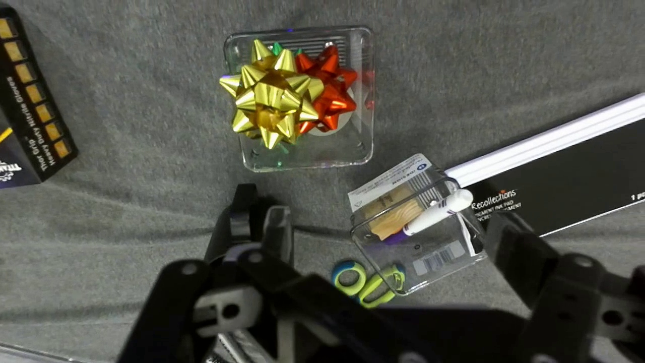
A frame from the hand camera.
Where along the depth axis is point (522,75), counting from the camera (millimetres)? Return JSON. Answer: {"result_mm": 341}
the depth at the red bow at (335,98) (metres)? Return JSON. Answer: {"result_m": 0.27}
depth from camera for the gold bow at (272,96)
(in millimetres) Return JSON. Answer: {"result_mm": 243}
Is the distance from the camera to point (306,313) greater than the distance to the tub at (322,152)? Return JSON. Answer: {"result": false}
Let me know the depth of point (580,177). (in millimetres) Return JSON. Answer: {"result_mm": 382}
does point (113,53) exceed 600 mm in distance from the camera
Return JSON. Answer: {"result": false}
